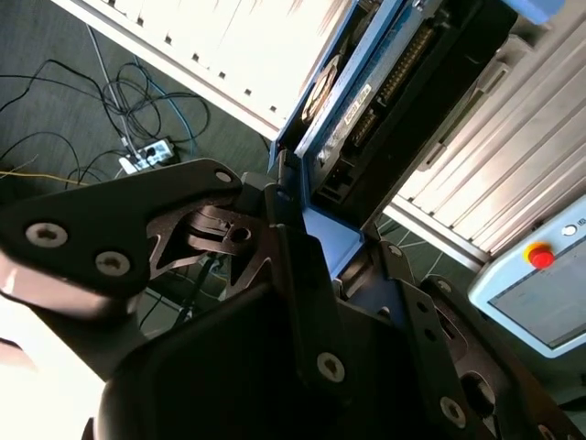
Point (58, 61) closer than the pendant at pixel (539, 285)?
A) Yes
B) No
B)
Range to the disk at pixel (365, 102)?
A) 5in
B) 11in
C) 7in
A)
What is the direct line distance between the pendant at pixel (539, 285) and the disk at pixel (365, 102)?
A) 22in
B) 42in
A)
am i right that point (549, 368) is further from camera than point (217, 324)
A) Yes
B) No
A)
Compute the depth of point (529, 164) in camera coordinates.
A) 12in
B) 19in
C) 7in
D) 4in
B)
